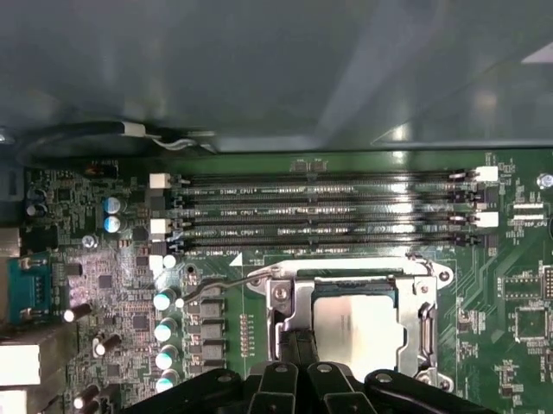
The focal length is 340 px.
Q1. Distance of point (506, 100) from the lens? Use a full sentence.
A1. Point (506, 100) is at a depth of 3.8 in.

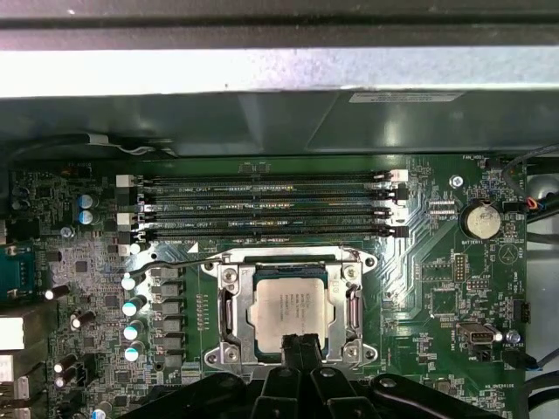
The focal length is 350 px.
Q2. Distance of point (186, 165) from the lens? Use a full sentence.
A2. Point (186, 165) is at a depth of 7.9 in.

